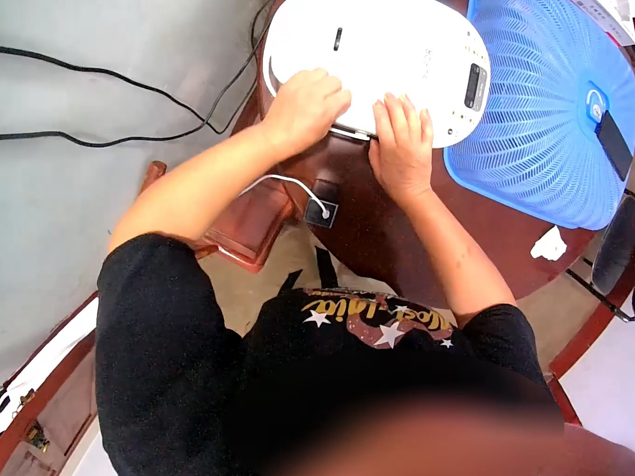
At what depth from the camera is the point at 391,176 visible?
1.247 ft

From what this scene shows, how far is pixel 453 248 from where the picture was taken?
35.9 cm

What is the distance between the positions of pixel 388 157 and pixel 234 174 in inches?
7.88

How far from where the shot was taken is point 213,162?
29.2cm

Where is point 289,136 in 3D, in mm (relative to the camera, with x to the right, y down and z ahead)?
(-31, -115, 309)

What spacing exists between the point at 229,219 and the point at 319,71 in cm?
72.0

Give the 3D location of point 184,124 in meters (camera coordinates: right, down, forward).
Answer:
(-0.311, -0.264, 0.584)

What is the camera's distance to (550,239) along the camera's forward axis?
1.938ft

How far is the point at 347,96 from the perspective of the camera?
0.301 meters

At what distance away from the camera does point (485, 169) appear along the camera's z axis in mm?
467

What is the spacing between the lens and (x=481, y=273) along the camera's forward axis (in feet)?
1.105

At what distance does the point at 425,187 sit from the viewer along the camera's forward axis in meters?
0.384

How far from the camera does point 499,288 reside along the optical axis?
319 millimetres

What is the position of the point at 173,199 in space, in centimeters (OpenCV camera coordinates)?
(-15.3, -4.0, 27.7)
